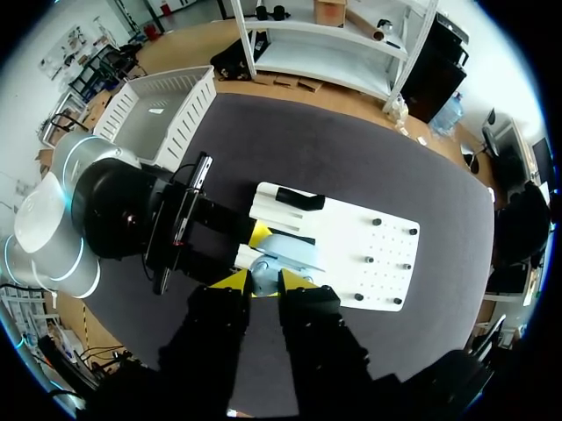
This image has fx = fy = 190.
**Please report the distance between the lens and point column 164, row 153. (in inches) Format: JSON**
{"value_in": 10.6}

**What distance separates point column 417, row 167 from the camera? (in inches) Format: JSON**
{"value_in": 11.2}

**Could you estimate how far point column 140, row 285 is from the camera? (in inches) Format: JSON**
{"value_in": 10.8}

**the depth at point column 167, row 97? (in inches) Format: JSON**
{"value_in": 15.3}

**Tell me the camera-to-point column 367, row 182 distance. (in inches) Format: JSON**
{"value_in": 11.3}

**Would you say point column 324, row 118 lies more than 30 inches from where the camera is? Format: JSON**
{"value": false}

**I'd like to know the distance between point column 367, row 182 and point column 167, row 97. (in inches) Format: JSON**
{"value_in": 20.7}

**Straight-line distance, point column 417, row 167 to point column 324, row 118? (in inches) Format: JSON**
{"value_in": 8.6}

